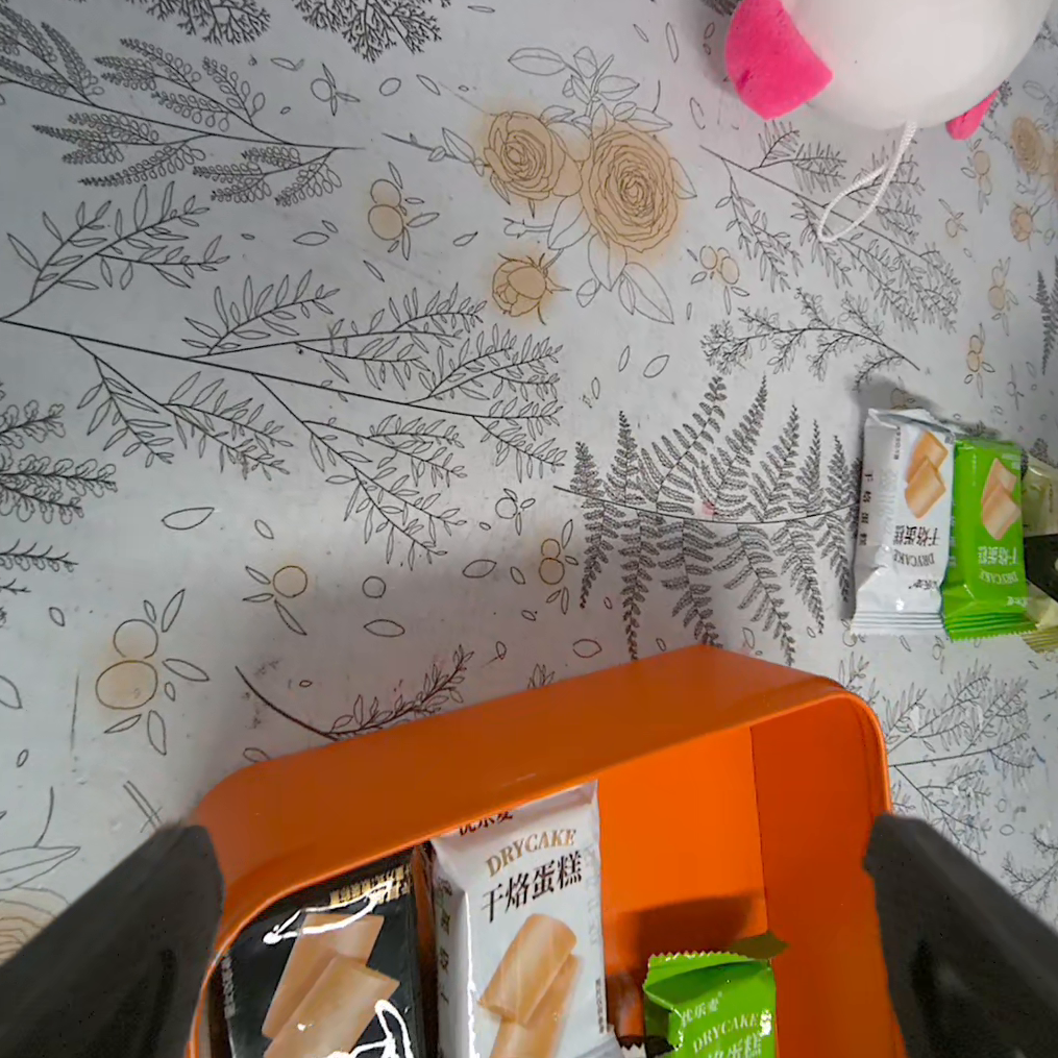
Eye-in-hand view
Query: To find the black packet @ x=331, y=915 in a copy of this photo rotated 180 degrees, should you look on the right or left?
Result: right
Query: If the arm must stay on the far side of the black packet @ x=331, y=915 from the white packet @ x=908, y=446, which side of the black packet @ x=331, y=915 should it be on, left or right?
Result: left
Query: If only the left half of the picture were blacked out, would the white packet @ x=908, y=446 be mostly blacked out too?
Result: no
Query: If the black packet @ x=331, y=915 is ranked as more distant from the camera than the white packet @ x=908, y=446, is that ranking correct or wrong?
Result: wrong
